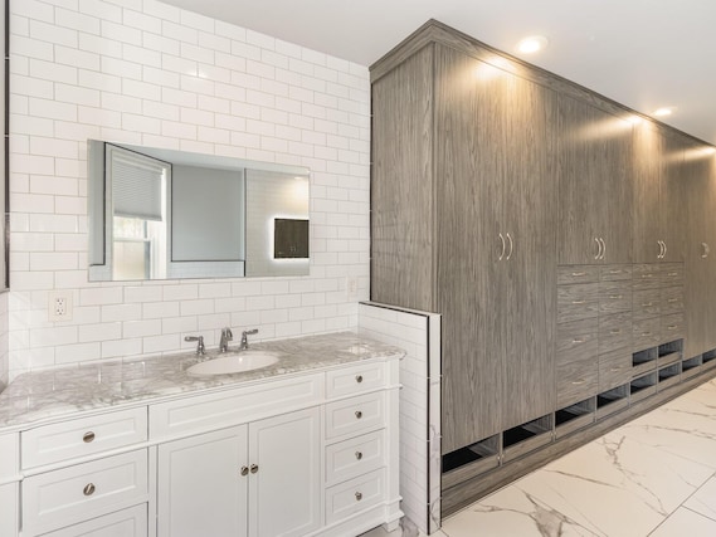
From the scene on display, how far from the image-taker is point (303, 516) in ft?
5.77

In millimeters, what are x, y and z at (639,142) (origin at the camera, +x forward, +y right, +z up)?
(3297, 2402, 1072)

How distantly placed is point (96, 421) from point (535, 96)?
9.39ft

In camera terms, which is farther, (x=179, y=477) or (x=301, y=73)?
(x=301, y=73)

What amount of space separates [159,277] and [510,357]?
202cm

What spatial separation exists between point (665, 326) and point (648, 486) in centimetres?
182

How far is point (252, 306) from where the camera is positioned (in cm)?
221

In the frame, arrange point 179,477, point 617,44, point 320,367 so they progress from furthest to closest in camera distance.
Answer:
point 617,44, point 320,367, point 179,477

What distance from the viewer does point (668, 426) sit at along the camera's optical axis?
3129 millimetres

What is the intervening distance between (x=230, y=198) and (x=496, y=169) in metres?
1.53

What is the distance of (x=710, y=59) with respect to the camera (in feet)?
7.99

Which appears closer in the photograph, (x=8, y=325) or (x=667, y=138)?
(x=8, y=325)

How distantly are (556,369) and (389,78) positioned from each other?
7.20 feet

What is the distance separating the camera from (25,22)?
1.67m

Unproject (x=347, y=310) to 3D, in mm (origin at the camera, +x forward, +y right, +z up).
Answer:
(2531, -64, -268)

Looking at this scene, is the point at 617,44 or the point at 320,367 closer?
the point at 320,367

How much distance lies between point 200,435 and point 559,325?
90.2 inches

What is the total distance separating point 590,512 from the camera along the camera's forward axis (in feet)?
6.92

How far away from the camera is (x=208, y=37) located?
81.0 inches

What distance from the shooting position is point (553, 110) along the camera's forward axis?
2.62m

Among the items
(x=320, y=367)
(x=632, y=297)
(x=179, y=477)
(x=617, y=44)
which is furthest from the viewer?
(x=632, y=297)

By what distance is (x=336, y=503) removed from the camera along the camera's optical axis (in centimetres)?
185

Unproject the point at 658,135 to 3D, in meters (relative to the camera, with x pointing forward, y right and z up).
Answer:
(3.51, 2.73, 1.21)
